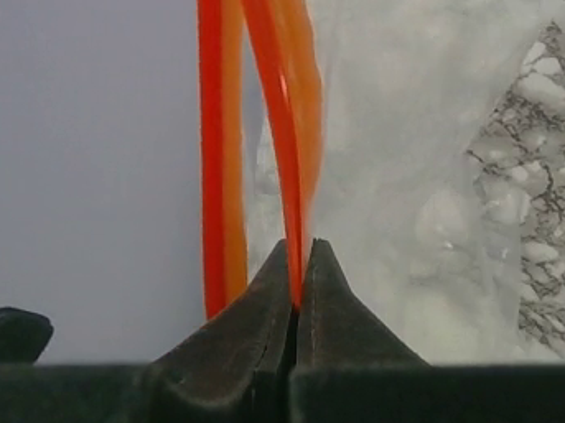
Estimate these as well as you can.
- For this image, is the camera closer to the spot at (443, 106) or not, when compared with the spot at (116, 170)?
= yep
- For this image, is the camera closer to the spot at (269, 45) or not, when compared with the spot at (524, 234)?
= yep
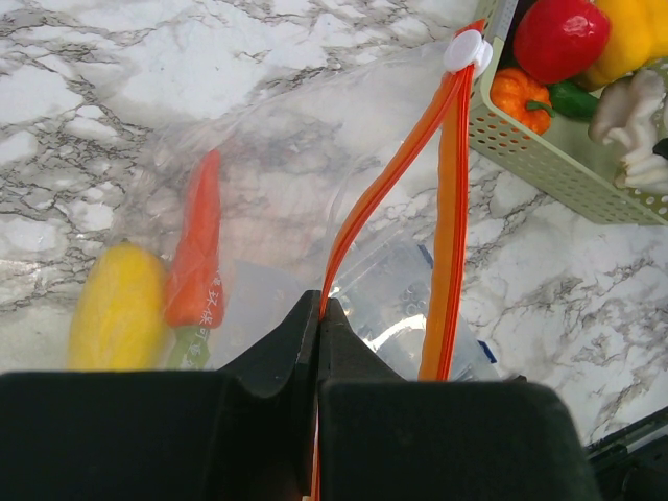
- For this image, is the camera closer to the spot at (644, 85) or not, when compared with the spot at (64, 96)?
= nope
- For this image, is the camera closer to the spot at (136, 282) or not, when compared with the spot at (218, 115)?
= yep
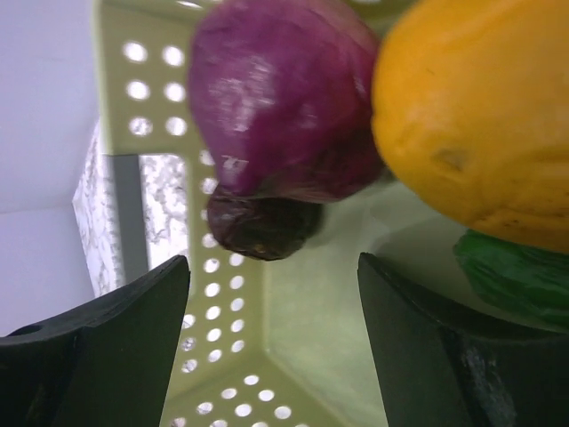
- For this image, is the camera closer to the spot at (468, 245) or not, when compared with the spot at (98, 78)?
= yep
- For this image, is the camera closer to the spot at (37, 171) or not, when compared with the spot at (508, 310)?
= nope
